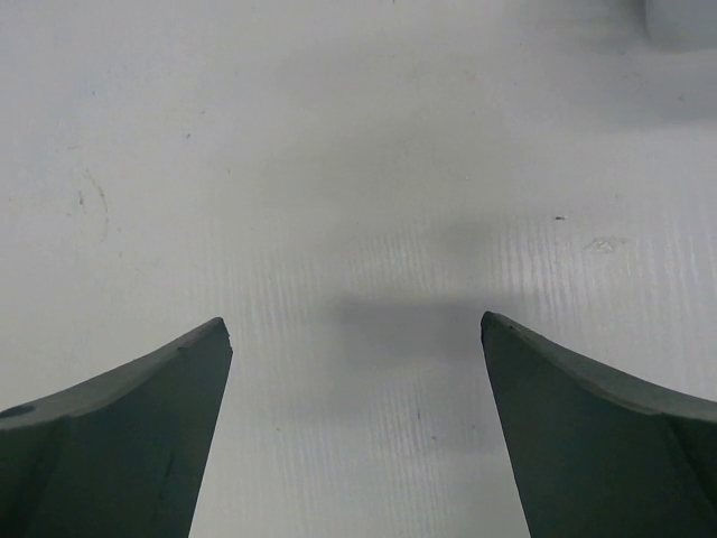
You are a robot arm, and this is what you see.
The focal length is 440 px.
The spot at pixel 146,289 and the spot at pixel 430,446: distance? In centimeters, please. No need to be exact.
19 cm
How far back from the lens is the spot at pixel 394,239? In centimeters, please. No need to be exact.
23 cm
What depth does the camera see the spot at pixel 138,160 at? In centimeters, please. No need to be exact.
27 cm
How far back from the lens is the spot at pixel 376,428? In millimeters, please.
230 mm
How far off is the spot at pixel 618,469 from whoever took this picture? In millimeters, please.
72 mm
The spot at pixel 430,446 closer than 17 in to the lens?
yes
